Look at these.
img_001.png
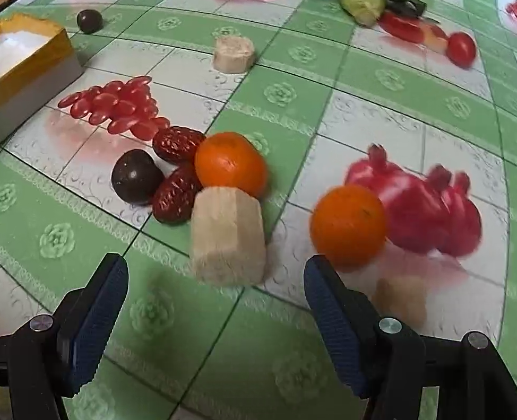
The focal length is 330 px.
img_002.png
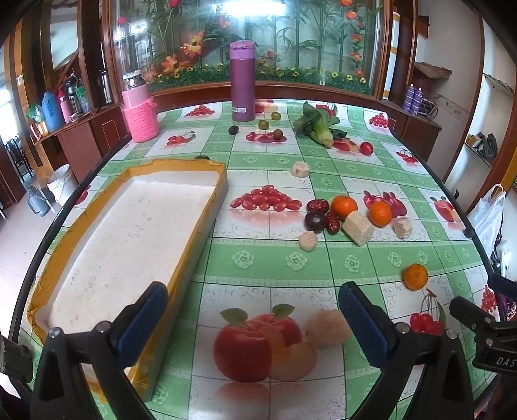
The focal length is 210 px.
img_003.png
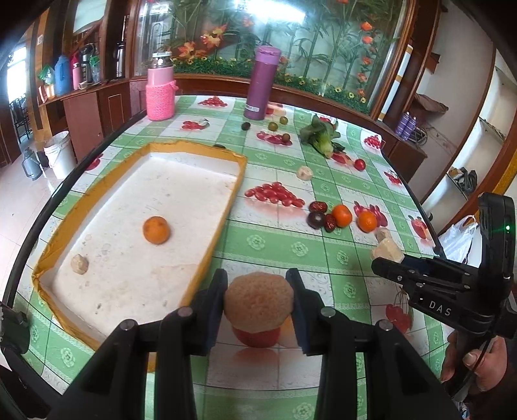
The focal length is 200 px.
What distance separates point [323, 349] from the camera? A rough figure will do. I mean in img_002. 146 millimeters
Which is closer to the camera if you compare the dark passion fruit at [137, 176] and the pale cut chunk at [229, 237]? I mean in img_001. the pale cut chunk
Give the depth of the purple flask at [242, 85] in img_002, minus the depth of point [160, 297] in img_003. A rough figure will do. 267 millimeters
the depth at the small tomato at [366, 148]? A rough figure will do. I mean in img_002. 397 millimeters
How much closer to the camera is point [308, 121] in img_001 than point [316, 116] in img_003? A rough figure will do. 235 millimeters
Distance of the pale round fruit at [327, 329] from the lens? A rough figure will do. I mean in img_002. 136 millimeters
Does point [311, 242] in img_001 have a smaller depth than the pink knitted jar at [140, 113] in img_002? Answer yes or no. yes
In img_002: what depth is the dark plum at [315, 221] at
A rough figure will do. 236 millimeters
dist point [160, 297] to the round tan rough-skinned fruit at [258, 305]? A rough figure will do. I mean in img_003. 137 millimeters
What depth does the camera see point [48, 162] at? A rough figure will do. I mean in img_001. 171 millimeters
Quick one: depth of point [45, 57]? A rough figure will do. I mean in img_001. 173 millimeters
